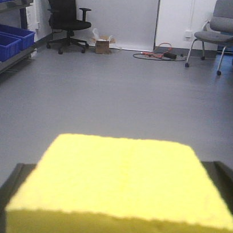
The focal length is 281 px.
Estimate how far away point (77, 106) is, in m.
2.431
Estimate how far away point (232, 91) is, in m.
2.854
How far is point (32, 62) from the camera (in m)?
3.594
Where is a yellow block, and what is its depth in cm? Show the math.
Pixel: (122, 197)
Edge pixels: (16, 192), (218, 192)
Apparent size = 218 - 16 = 202 px
True size: about 5.9 cm
Distance from the camera = focal length * true size / apparent size = 281 * 5.9 / 202 = 8.2 cm
